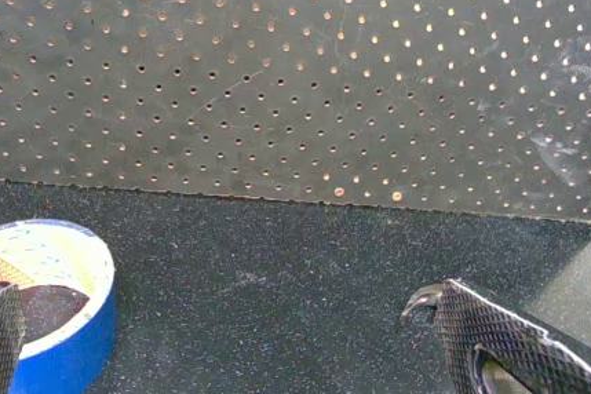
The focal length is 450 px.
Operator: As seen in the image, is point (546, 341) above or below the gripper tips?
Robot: In the image, point (546, 341) is below the gripper tips.
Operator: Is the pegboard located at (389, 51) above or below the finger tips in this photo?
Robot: The pegboard located at (389, 51) appears above the finger tips in the photo.
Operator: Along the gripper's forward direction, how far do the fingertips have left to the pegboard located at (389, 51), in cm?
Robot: Looks like 24.4 cm.
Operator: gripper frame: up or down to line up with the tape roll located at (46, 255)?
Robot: It's down in the gripper's frame.
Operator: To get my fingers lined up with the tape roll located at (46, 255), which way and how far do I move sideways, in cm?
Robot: Around 10.8 cm left.
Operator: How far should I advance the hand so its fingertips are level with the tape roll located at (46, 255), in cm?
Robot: Estimated 12.2 cm.
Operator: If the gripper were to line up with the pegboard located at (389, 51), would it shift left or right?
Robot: From what I can see, right.
